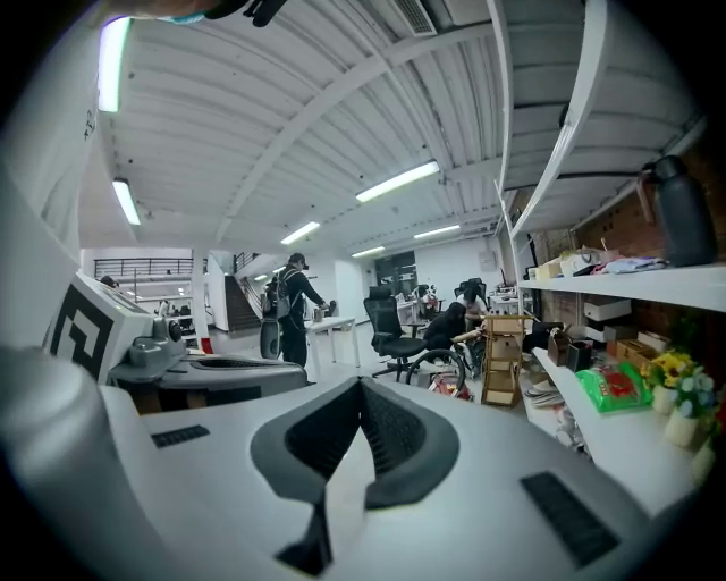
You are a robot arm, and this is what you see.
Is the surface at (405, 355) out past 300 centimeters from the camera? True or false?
False.
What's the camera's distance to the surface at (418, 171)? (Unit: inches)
I'd say 69.1 inches.
